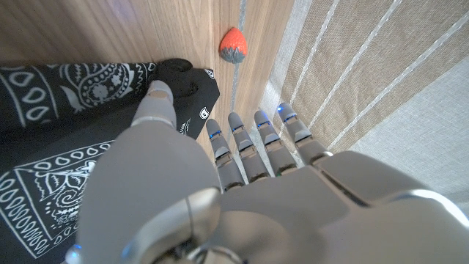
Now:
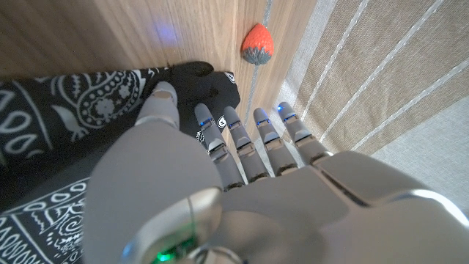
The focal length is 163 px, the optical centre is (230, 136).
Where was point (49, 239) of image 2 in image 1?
[47, 208]
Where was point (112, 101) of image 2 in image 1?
[106, 87]
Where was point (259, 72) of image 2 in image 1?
[239, 72]
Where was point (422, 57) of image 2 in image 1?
[381, 59]
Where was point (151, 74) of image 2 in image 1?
[138, 68]
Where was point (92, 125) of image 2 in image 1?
[90, 105]
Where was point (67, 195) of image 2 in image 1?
[68, 160]
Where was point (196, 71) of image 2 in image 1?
[178, 67]
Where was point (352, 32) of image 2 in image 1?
[323, 37]
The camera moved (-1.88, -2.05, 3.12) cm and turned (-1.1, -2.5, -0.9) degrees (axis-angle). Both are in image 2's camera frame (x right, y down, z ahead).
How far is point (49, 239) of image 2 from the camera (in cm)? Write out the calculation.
Same point in image 1: (47, 208)
Lens distortion: small, but non-square pixels can throw off triangulation
Depth ≈ 13.5 cm
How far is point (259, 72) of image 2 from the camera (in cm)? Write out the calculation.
Same point in image 1: (239, 72)
Lens distortion: small, but non-square pixels can throw off triangulation
Depth ≈ 33.8 cm
